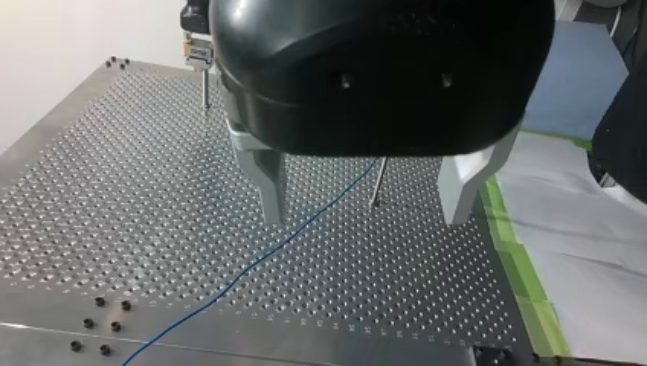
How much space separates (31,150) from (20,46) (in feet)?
3.405

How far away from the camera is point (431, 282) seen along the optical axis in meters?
0.652

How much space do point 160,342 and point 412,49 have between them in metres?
0.507

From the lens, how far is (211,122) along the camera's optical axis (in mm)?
899

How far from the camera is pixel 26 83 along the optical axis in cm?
160.3

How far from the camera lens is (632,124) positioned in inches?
38.12

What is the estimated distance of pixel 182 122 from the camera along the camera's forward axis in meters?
0.882

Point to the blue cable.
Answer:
(286, 241)

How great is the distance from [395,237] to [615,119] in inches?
25.43

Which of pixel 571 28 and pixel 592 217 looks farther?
pixel 571 28

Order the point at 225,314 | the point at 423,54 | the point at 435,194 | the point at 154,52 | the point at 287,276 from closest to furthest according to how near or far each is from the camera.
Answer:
the point at 423,54, the point at 225,314, the point at 287,276, the point at 435,194, the point at 154,52

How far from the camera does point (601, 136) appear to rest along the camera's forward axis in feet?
3.462

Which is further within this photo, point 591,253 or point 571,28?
point 571,28

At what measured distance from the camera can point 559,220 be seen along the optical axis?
844mm

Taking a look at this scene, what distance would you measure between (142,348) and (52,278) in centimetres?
15.4

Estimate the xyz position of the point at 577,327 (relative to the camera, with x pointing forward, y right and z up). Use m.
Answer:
(0.633, 0.338, -0.176)

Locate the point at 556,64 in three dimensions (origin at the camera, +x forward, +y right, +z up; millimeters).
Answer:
(1316, 643, 375)

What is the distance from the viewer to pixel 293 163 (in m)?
0.831
